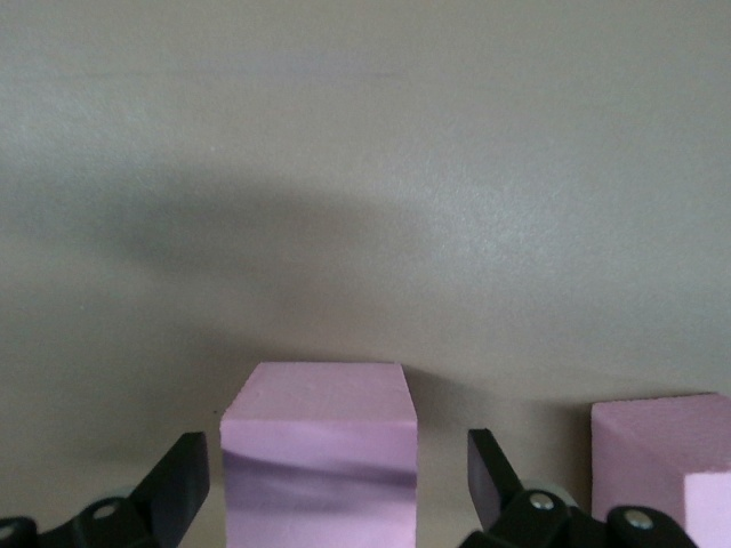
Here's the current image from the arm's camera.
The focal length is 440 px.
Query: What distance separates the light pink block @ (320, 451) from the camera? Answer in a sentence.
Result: The camera sees the light pink block @ (320, 451) at a depth of 14 centimetres.
